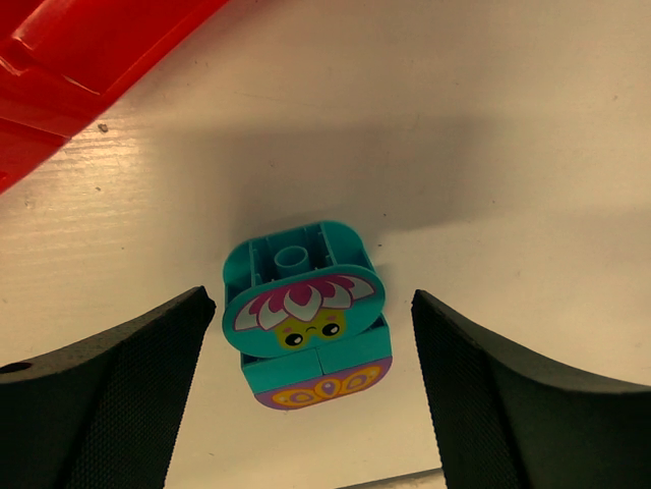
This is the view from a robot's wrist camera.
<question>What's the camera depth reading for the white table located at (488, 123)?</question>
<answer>Roughly 6.0 in.</answer>
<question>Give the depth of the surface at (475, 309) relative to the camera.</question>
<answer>8.3 in from the camera.</answer>
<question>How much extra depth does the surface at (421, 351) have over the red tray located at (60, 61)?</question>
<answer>Roughly 2.3 in farther from the camera.</answer>
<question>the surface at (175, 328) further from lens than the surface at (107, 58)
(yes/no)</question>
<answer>Yes</answer>
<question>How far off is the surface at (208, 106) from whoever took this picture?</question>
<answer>Estimated at 5.1 in.</answer>
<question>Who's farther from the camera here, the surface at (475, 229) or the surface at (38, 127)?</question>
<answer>The surface at (475, 229), it's more distant.</answer>
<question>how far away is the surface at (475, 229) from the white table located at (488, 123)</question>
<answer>1.9 in</answer>
